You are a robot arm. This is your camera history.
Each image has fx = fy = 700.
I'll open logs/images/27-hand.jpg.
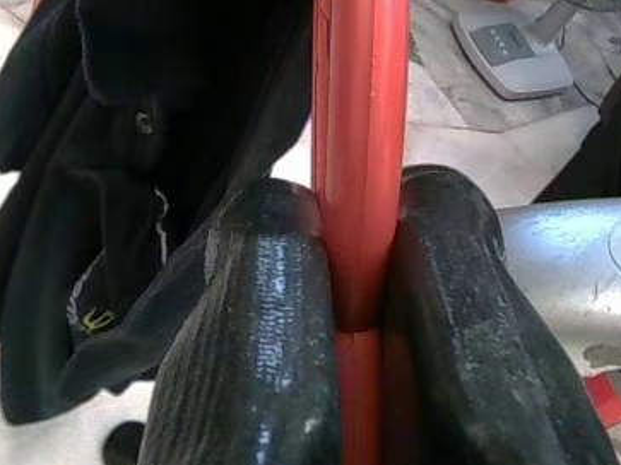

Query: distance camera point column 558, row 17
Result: 1473 millimeters
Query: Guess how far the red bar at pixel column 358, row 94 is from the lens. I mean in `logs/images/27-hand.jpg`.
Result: 77 millimeters
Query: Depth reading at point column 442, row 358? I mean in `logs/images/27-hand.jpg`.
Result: 63 millimeters
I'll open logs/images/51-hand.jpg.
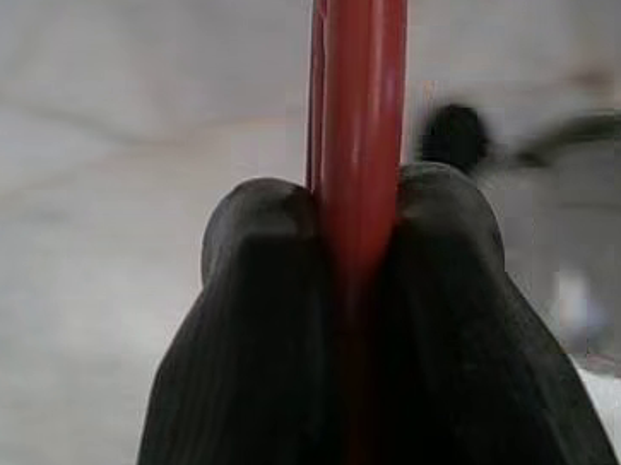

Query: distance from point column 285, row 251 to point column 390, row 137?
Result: 18 millimeters
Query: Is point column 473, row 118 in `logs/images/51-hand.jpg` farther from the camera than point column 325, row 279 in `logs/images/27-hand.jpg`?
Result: yes
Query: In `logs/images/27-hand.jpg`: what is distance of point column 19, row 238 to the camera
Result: 403 millimeters
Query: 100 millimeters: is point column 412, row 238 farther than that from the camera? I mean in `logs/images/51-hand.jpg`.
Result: no
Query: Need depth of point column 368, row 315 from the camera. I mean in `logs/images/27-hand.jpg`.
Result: 81 millimeters
